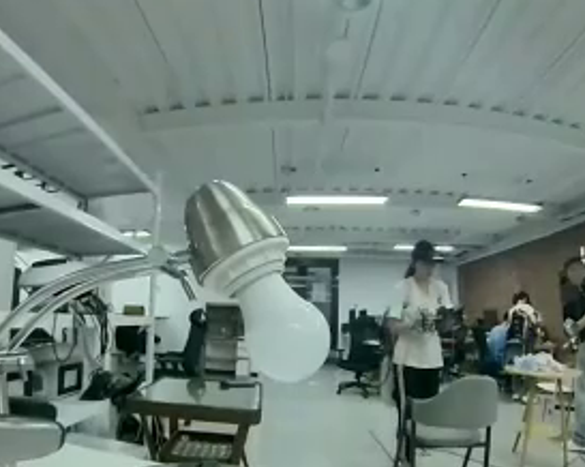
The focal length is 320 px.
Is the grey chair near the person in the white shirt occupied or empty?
Empty
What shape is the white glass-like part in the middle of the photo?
It is rounded at the end and narrows toward its base.
What is the depth value of pixel (369, 363) in m?
Approx. 4.52 metres.
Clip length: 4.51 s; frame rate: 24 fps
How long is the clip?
4.51 s
I need to know which is nearer the camera, pixel (28, 198) or pixel (286, 429).
Pixel (28, 198).
Pixel (172, 63) is how far from the camera in m?
Approx. 2.21 metres.
How far is the pale bulb @ (286, 328) from me, looking through this camera in m?
Approx. 0.17 metres.
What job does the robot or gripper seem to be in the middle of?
Possibly handling a light bulb
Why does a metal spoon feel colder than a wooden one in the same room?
Metal conducts heat away from your hand faster than wood does.
